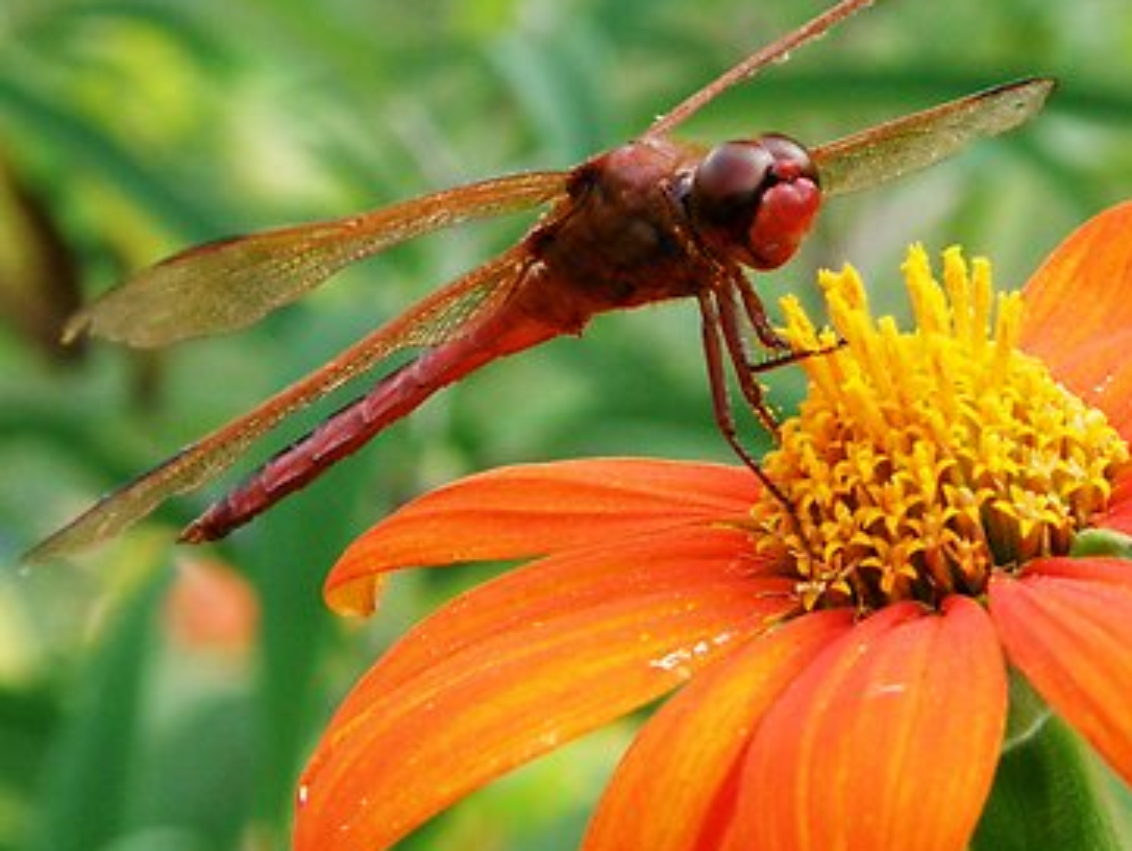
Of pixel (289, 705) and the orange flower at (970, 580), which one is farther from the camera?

pixel (289, 705)

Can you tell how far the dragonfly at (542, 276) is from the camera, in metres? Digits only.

0.225

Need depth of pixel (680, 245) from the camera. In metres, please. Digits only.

0.222

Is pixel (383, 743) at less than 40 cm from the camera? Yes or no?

Yes.

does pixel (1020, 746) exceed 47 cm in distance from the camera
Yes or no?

No.

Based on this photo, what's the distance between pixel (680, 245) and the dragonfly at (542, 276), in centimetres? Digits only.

0.8

